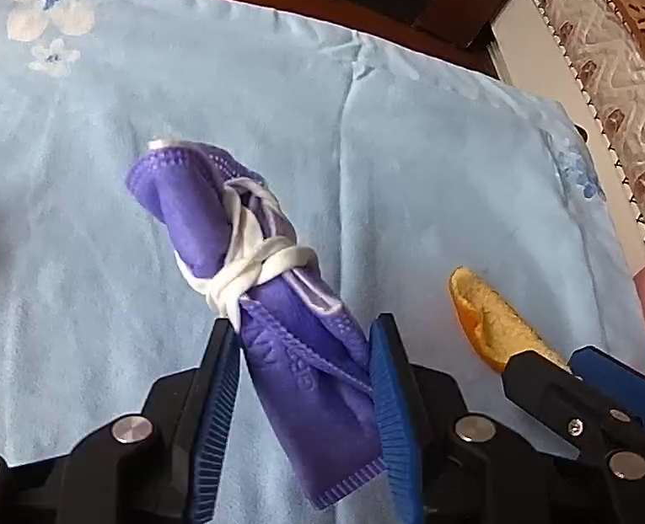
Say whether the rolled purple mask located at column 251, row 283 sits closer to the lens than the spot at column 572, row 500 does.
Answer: No
